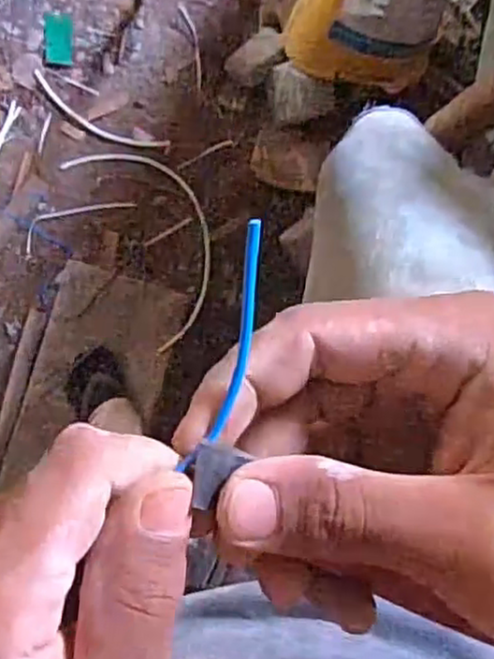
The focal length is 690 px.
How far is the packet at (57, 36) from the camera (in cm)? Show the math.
Edges: (57, 12), (57, 68)
Real size: about 10.9 cm
Size in the image = 68 - 12 = 56 px
Depth = focal length * real size / size in the image = 690 * 10.9 / 56 = 134.3 cm
